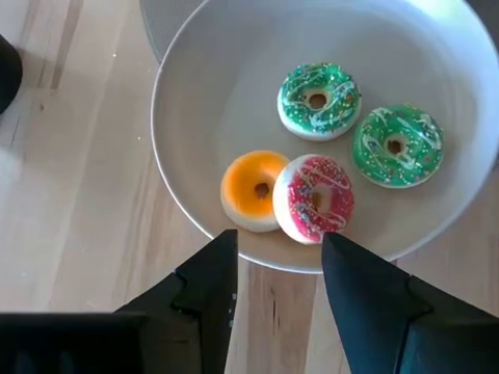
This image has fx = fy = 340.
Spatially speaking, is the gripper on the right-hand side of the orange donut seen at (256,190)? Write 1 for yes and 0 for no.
1

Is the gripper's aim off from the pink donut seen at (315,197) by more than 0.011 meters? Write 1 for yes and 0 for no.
1

